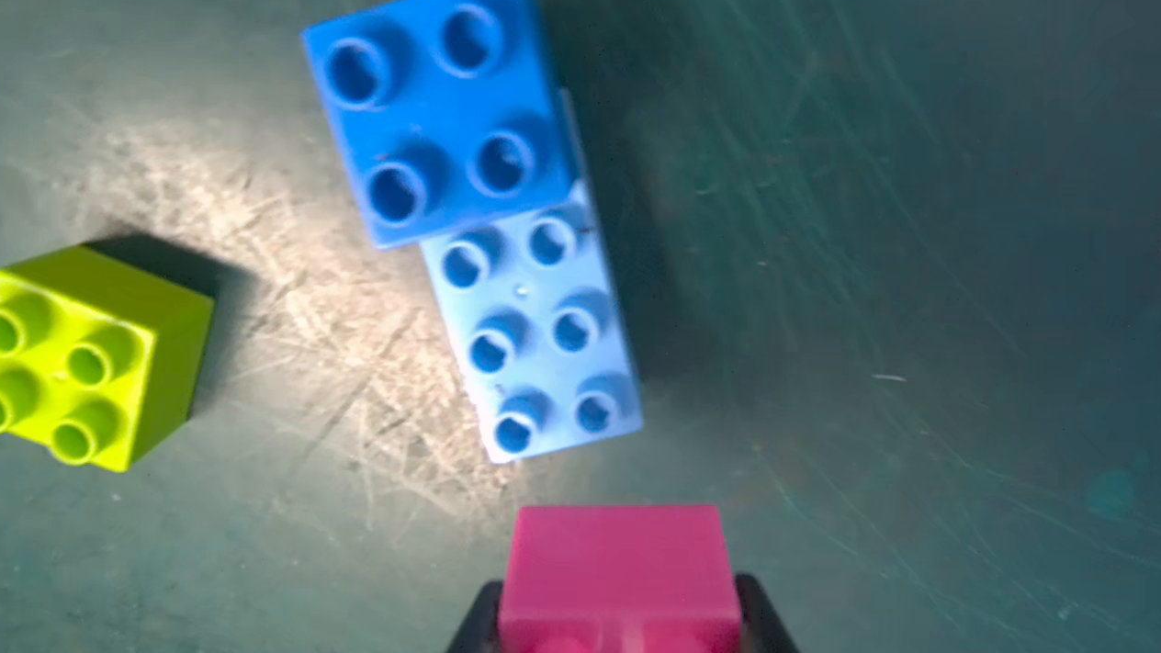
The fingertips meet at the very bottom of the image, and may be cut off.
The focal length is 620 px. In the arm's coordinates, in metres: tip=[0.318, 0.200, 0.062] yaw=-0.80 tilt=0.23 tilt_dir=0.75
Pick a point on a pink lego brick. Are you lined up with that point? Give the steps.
Pink lego brick: at (621, 644)
Going straight down, the gripper lands at: (633, 650)
Error right in the image: about -0.003 m
Error up in the image: about 0.014 m
Image right, in the arm's axes = (cos(yaw), sin(yaw)) = (cos(-0.80), sin(-0.80)) = (0.697, -0.717)
Image up, in the arm's axes = (-sin(yaw), cos(yaw)) = (0.717, 0.697)
Move = error right * image right + error up * image up = -0.003 * (0.697, -0.717) + 0.014 * (0.717, 0.697) = (0.008, 0.012) m
Goal = tip + move = (0.318, 0.200) + (0.008, 0.012) = (0.326, 0.212) m
Length of the move = sqrt(0.008^2 + 0.012^2) = 0.014 m
Lined up (within 0.02 m)? 0.014 < 0.02, so yes
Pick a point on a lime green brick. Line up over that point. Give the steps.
Lime green brick: at (88, 352)
Going straight down, the gripper lands at: (633, 650)
Error right in the image: about -0.106 m
Error up in the image: about 0.033 m
Image right, in the arm's axes = (cos(yaw), sin(yaw)) = (cos(-0.80), sin(-0.80)) = (0.697, -0.717)
Image up, in the arm's axes = (-sin(yaw), cos(yaw)) = (0.717, 0.697)
Move = error right * image right + error up * image up = -0.106 * (0.697, -0.717) + 0.033 * (0.717, 0.697) = (-0.050, 0.099) m
Goal = tip + move = (0.318, 0.200) + (-0.050, 0.099) = (0.268, 0.299) m
Length of the move = sqrt((-0.050)^2 + 0.099^2) = 0.111 m
Lined up before the move (within 0.02 m)? 0.111 >= 0.02, so no
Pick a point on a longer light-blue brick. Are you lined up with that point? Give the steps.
Longer light-blue brick: at (545, 338)
Going straight down, the gripper lands at: (633, 650)
Error right in the image: about -0.017 m
Error up in the image: about 0.036 m
Image right, in the arm's axes = (cos(yaw), sin(yaw)) = (cos(-0.80), sin(-0.80)) = (0.697, -0.717)
Image up, in the arm's axes = (-sin(yaw), cos(yaw)) = (0.717, 0.697)
Move = error right * image right + error up * image up = -0.017 * (0.697, -0.717) + 0.036 * (0.717, 0.697) = (0.014, 0.037) m
Goal = tip + move = (0.318, 0.200) + (0.014, 0.037) = (0.332, 0.237) m
Length of the move = sqrt(0.014^2 + 0.037^2) = 0.040 m
Lined up (within 0.02 m)? 0.040 >= 0.02, so no
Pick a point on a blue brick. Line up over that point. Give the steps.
Blue brick: at (434, 104)
Going straight down, the gripper lands at: (633, 650)
Error right in the image: about -0.030 m
Error up in the image: about 0.075 m
Image right, in the arm's axes = (cos(yaw), sin(yaw)) = (cos(-0.80), sin(-0.80)) = (0.697, -0.717)
Image up, in the arm's axes = (-sin(yaw), cos(yaw)) = (0.717, 0.697)
Move = error right * image right + error up * image up = -0.030 * (0.697, -0.717) + 0.075 * (0.717, 0.697) = (0.033, 0.074) m
Goal = tip + move = (0.318, 0.200) + (0.033, 0.074) = (0.351, 0.274) m
Length of the move = sqrt(0.033^2 + 0.074^2) = 0.081 m
Lined up before the move (within 0.02 m)? 0.081 >= 0.02, so no
